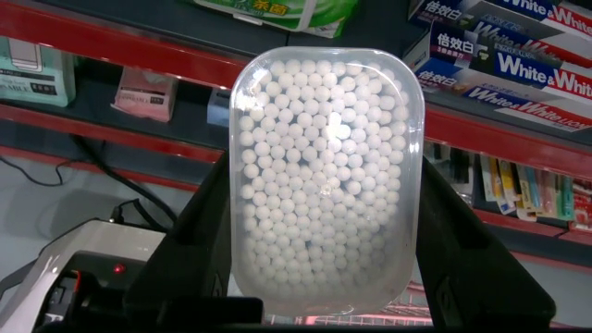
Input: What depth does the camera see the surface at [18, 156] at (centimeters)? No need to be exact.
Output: Looks like 106 cm.
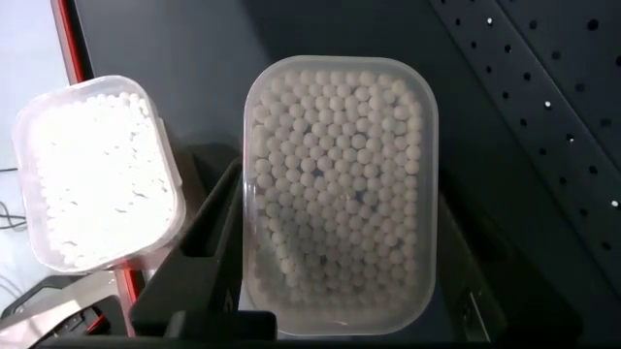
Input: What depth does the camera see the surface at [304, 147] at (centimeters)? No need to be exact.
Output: Looks like 10 cm.
